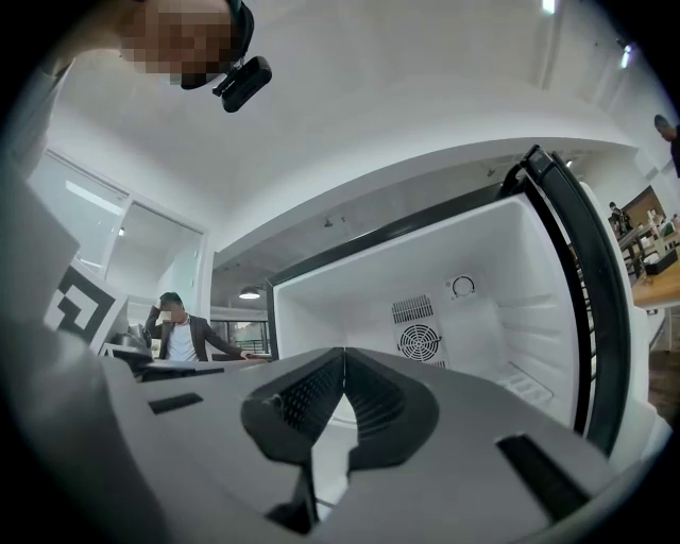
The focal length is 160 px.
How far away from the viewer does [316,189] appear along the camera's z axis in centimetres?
122.7

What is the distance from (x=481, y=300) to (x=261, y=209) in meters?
1.741

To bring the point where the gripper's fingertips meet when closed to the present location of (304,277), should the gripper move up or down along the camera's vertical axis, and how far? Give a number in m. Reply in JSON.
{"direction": "up", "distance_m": 0.042}

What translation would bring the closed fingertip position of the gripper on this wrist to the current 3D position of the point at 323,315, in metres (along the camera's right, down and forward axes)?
(-0.033, 0.043, 0.230)

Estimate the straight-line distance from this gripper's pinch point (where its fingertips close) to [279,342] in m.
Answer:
0.165

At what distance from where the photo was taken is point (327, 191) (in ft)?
3.856

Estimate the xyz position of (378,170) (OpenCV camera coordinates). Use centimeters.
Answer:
(26.4, -72.4, 104.6)

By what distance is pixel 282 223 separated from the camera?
141.1 centimetres

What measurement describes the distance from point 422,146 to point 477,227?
128.2cm

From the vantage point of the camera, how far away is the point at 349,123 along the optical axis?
1.361m

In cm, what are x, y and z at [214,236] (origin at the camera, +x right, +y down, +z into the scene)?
(-150.8, -39.8, 158.2)

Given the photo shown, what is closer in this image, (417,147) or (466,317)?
(466,317)

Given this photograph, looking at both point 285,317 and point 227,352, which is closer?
point 285,317

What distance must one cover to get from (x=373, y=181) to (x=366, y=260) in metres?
1.169

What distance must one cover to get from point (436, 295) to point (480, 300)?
0.092 m

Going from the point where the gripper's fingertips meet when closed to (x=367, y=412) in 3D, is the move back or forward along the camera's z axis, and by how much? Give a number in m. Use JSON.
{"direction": "back", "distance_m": 0.025}

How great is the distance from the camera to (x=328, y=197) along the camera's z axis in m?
1.224

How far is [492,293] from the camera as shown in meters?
0.241

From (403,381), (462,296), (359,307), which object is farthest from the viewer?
(359,307)

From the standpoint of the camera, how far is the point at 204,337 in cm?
104.2

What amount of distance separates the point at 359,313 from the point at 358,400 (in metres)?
0.298

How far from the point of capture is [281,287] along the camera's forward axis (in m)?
0.248

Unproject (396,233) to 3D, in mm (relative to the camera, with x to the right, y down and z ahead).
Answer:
(60, -41, 169)

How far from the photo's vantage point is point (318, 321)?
31.7cm

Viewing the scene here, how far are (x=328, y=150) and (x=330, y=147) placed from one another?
49 millimetres

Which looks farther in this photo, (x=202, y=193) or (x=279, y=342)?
(x=202, y=193)

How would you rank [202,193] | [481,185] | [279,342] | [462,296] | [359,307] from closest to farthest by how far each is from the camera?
[279,342] → [462,296] → [359,307] → [202,193] → [481,185]
